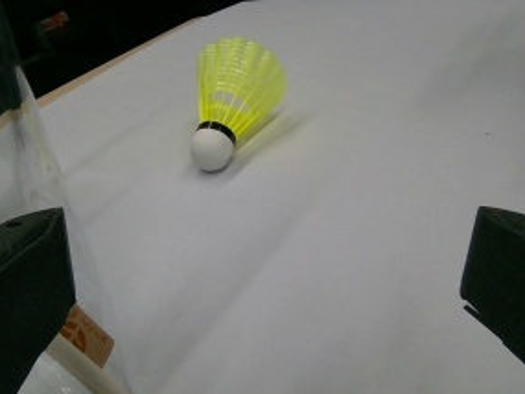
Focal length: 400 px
(1) Give me the width of the yellow plastic shuttlecock, please. I need it in centimetres. No need to be exact.
Solution: 5 centimeters or so.
(2) closer one? the yellow plastic shuttlecock / the white table sheet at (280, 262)
Solution: Pretty sure it's the white table sheet.
